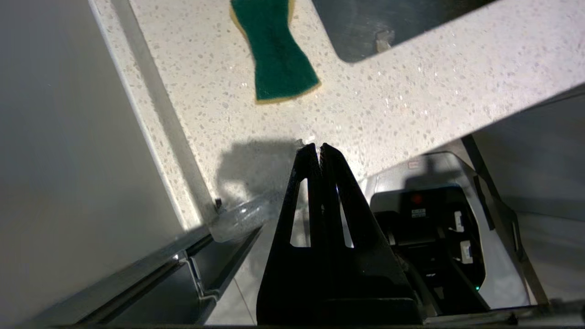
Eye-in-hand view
3D distance between the point at x=99, y=204 and the point at x=401, y=14 = 50.7 cm
foreground pick, the point at x=533, y=71 vs the point at x=401, y=14 = The point at x=533, y=71
depth to the sponge at pixel x=277, y=50 = 25.4 cm
sensor-to-point at x=99, y=204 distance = 14.6 cm
the point at x=540, y=24 camera range = 25.9 cm
distance from camera to the point at x=214, y=112 = 25.9 cm
further back: the point at x=66, y=97 or the point at x=457, y=83 = The point at x=457, y=83
